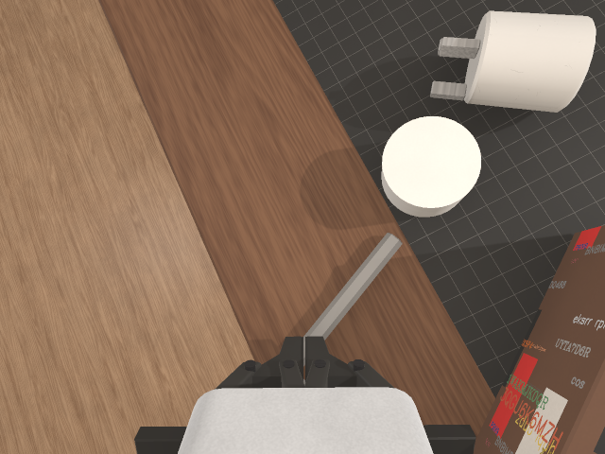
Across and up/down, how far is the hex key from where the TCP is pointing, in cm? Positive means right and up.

(+2.3, +2.6)

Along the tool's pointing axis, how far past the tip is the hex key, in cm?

1.4

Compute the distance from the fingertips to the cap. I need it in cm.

10.1

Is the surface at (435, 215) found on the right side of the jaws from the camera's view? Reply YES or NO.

YES

